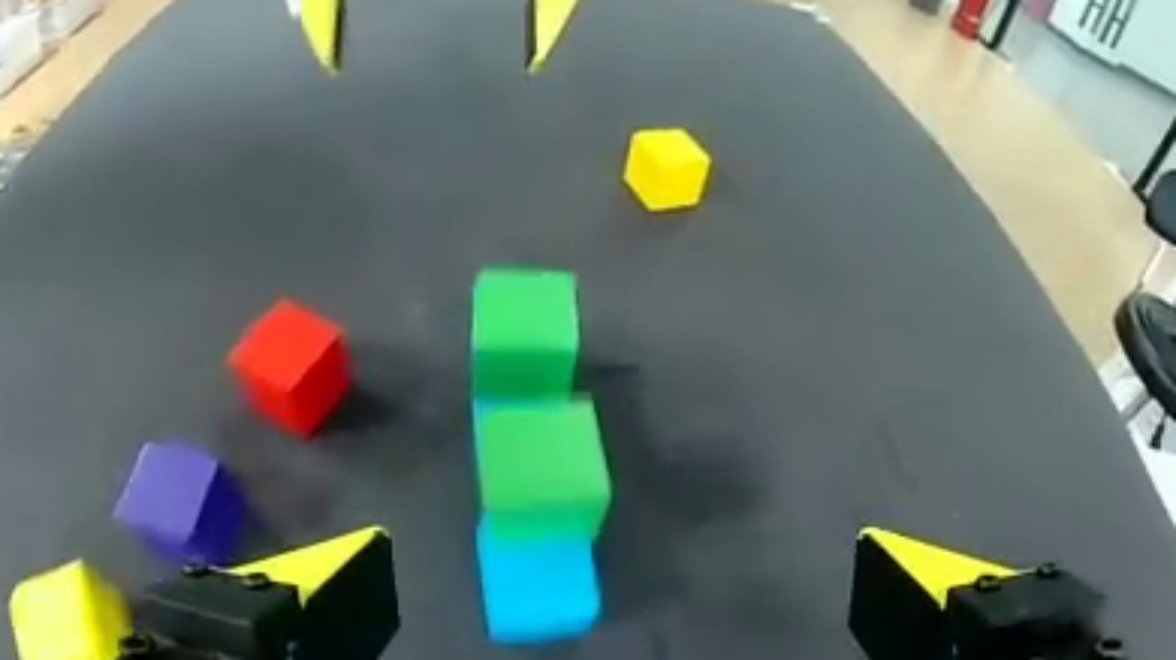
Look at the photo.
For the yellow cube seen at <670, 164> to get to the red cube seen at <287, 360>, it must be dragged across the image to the left.
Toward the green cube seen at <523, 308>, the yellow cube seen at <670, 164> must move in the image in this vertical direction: down.
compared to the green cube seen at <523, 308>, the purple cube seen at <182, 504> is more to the left in this shot.
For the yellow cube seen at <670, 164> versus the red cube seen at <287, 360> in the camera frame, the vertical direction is up.
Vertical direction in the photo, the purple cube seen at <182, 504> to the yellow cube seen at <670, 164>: up.
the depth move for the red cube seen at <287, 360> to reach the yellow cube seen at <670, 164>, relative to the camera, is farther
